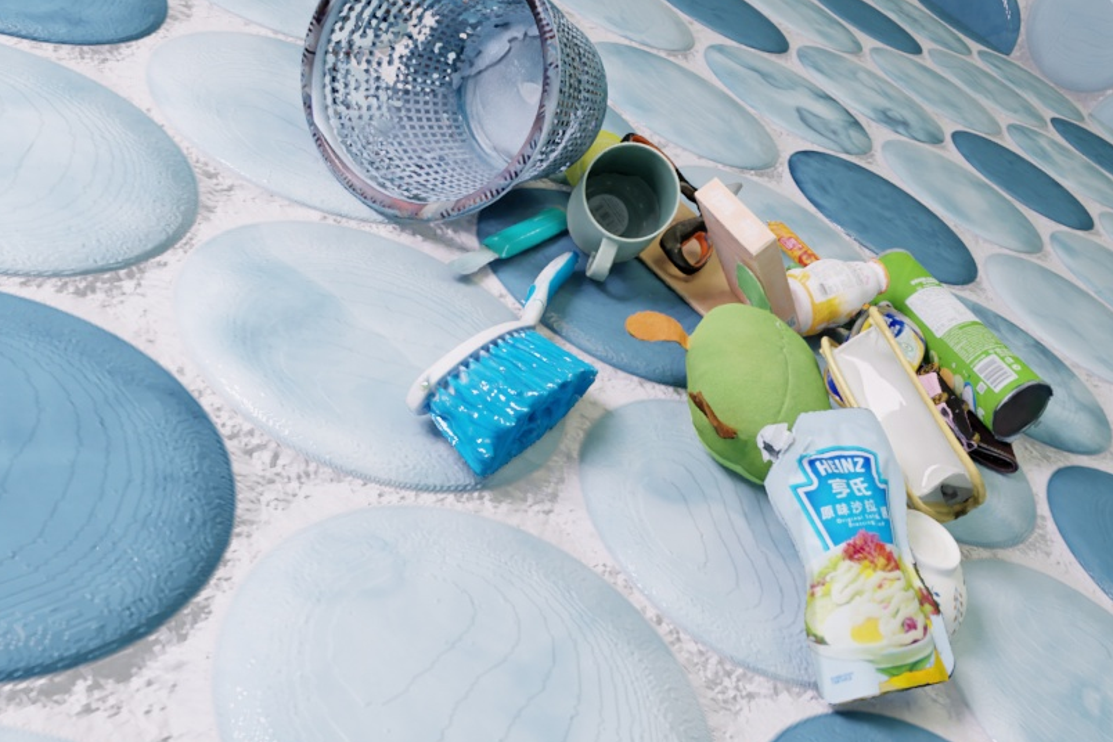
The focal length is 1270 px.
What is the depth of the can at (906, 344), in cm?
117.2
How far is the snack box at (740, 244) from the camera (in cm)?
109.4
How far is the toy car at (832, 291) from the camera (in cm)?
123.8
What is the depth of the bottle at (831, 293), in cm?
117.7
